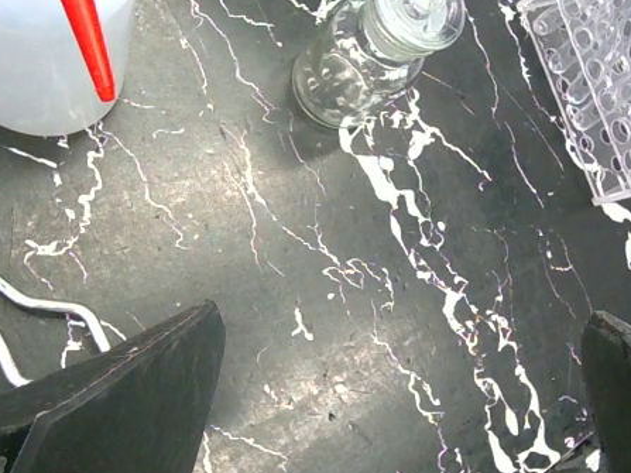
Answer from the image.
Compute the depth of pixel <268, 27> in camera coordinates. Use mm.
299 mm.
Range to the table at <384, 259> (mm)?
301 mm.
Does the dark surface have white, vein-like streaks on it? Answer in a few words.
Yes, it has white streaks.
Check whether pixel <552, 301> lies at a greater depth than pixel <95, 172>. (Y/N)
Y.
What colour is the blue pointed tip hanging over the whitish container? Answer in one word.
Red.
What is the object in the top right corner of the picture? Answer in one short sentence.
It is a clear plastic rack filled with small tubes.
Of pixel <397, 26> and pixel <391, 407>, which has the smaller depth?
Pixel <397, 26>.
